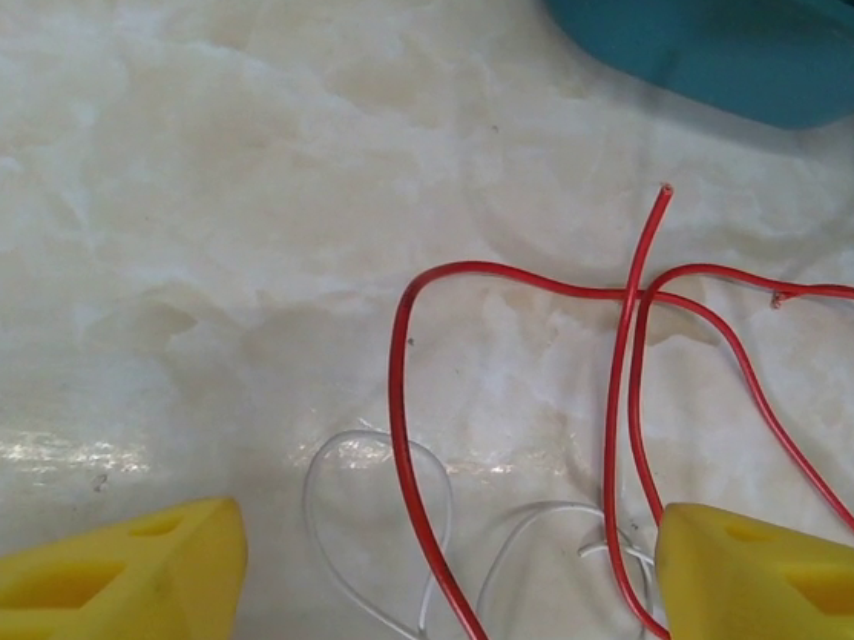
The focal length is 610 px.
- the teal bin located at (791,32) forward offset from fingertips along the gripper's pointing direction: 109 millimetres
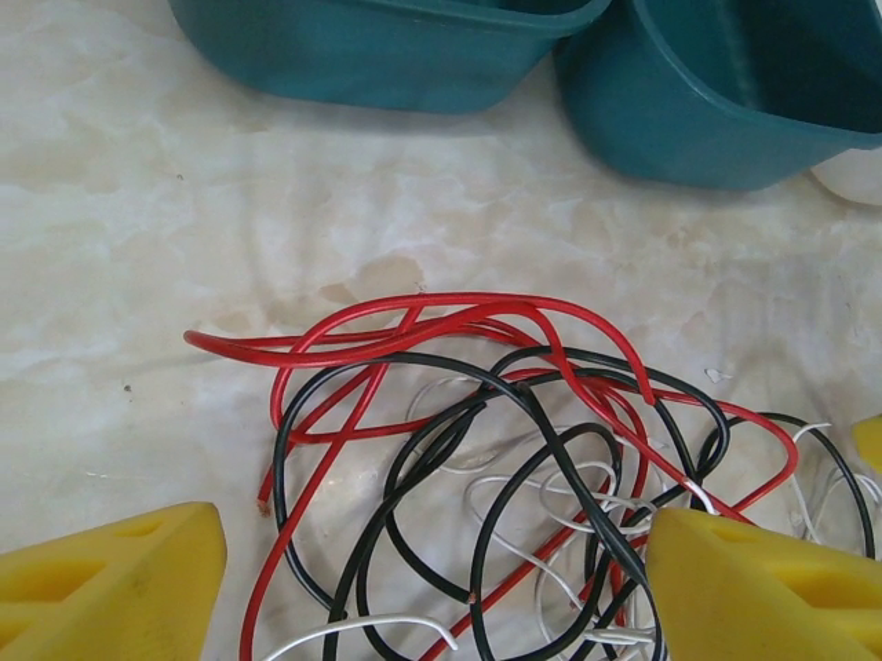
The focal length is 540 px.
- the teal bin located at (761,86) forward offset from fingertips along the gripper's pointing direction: 272 millimetres
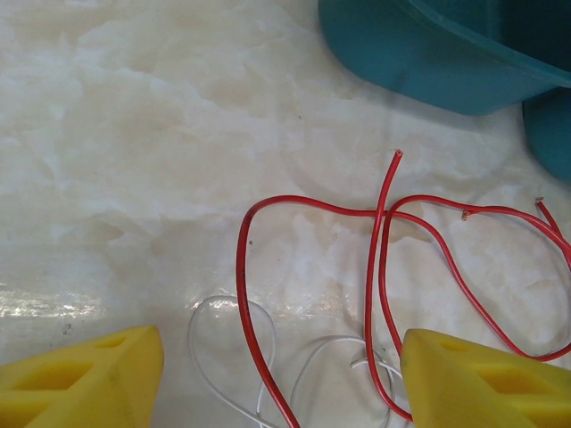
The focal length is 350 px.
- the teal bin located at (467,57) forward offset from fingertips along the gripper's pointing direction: 107 millimetres
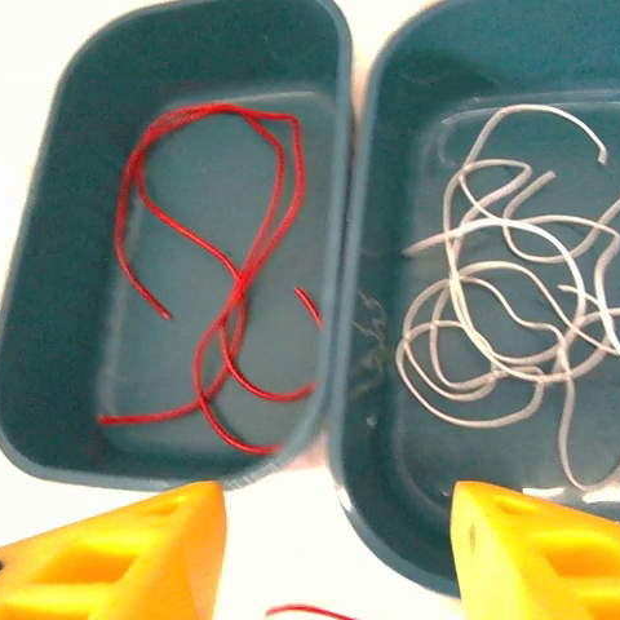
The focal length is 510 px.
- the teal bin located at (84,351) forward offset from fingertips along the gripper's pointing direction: 171 millimetres
